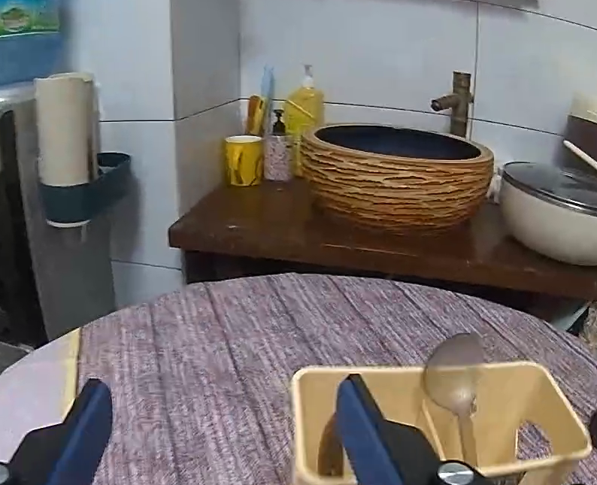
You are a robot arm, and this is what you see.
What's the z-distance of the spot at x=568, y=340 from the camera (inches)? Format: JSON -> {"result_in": 20.5}
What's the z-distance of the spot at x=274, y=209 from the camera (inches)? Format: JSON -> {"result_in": 35.6}
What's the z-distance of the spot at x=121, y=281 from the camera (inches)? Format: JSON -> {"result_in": 36.8}
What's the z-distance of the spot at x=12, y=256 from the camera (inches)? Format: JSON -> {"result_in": 24.5}
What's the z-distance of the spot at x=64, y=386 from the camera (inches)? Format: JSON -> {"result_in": 15.2}
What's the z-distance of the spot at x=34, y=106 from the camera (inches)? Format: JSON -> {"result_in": 23.4}
